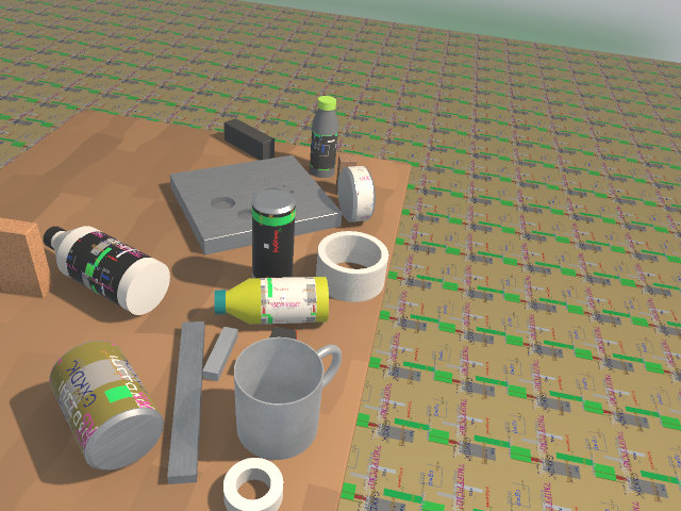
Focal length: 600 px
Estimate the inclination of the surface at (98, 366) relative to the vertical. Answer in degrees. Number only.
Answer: 84
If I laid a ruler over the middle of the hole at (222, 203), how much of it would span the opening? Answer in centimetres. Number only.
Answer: 4
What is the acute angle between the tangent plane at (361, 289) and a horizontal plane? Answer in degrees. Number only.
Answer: 90
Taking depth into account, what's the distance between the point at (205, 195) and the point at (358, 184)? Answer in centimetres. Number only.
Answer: 24
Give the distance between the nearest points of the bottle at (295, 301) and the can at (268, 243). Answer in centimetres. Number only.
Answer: 1
